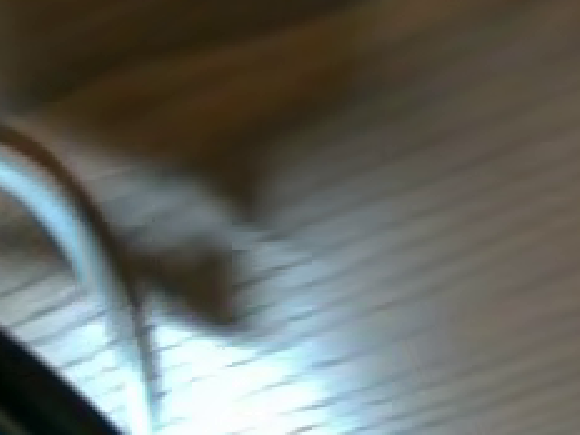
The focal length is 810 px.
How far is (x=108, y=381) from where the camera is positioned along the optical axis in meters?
0.134

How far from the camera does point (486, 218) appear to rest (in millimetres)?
130

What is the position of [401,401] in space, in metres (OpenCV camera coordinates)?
(0.019, 0.032, 0.140)

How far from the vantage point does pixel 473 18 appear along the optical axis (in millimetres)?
120

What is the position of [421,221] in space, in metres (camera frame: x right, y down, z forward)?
(0.020, 0.001, 0.129)

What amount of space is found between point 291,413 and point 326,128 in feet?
0.164

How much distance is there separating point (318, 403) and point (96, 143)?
2.27 inches

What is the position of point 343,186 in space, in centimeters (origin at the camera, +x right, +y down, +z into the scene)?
(0.8, -0.5, 12.6)

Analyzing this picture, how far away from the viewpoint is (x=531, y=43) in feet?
0.399

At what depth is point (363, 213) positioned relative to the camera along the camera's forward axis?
0.420 feet

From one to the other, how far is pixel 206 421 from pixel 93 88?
5.9 centimetres

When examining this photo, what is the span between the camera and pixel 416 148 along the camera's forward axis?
12.5cm

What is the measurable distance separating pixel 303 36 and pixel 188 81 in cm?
1.8

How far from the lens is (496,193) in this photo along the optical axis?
0.423 feet

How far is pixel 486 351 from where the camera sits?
138 mm

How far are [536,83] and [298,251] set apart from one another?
4.3cm

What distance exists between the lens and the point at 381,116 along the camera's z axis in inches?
4.84
